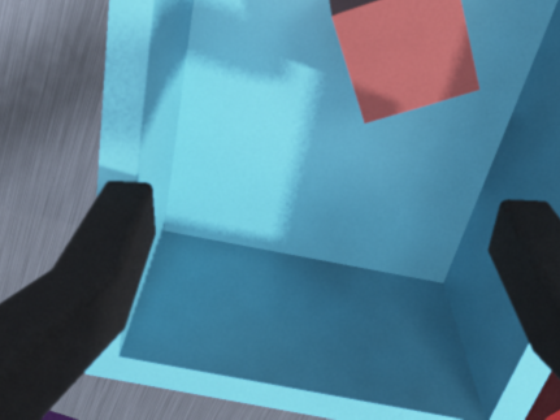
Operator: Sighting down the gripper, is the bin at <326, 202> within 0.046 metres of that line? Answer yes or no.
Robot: Yes
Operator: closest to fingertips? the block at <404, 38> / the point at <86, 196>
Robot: Of the two candidates, the block at <404, 38> and the point at <86, 196>, the one nearest the TCP is the block at <404, 38>.
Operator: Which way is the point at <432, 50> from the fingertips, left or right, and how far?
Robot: Seen from the wrist camera, the point at <432, 50> is offset from the fingertips by 0.024 metres right.
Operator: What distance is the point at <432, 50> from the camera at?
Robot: In camera coordinates, the point at <432, 50> has a depth of 0.138 metres.
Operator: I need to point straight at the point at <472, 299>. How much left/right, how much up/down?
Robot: Pointing the fingers straight at the point at <472, 299> calls for a shift of 0.045 metres right and 0.046 metres down.
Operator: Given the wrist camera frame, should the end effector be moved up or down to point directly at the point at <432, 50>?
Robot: To point right at the point at <432, 50>, the image-frame shift for the gripper is up.
